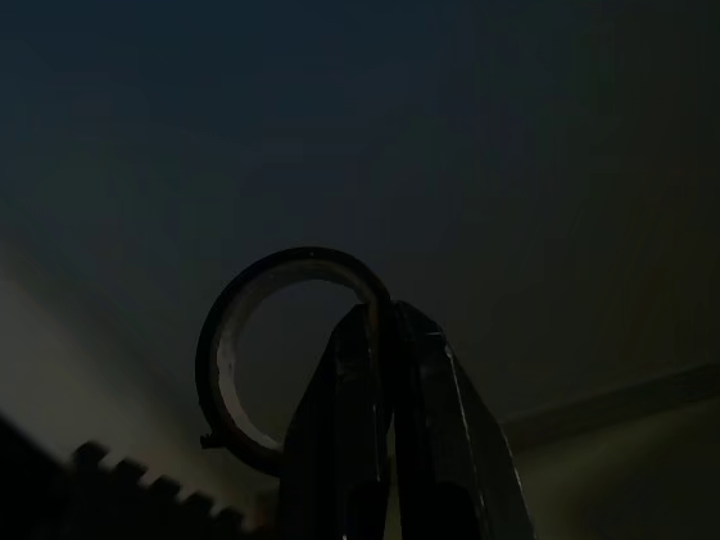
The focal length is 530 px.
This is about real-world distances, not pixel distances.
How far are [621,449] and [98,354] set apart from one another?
31.98 inches

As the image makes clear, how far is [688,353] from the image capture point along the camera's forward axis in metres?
0.821

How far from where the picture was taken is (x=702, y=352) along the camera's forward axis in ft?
2.701

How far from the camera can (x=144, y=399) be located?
72.7 cm

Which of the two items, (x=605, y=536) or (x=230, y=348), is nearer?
(x=230, y=348)

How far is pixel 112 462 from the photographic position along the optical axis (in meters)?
0.621

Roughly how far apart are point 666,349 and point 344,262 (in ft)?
2.814

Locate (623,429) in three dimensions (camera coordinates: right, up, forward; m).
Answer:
(0.434, -0.262, 0.875)

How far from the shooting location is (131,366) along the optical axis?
729 millimetres

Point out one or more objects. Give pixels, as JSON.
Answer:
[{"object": "dark key ring", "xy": [270, 349]}]

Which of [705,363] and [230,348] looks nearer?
[230,348]

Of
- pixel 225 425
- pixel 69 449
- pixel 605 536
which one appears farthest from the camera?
pixel 605 536

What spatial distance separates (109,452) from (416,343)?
2.150 ft

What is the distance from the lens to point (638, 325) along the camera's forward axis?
0.783m

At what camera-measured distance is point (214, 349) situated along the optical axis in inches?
4.01

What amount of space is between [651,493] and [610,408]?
5.11 inches

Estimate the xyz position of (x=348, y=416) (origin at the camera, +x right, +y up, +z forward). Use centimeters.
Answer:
(-0.2, -2.0, 7.4)

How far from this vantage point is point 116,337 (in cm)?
72.0
